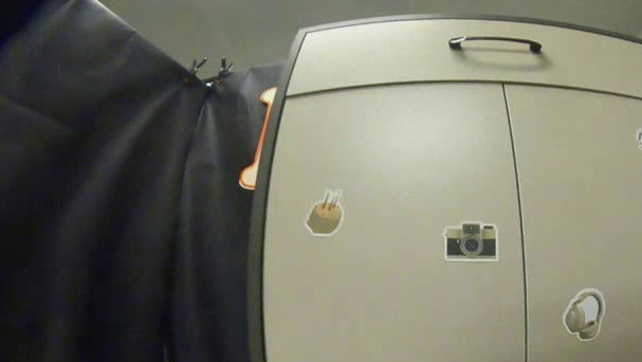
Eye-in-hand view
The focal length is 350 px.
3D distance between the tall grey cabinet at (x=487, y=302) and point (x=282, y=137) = 0.282 m
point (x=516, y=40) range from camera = 0.339 m
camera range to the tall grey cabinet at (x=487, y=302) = 0.235 m
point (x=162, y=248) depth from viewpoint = 0.654 m
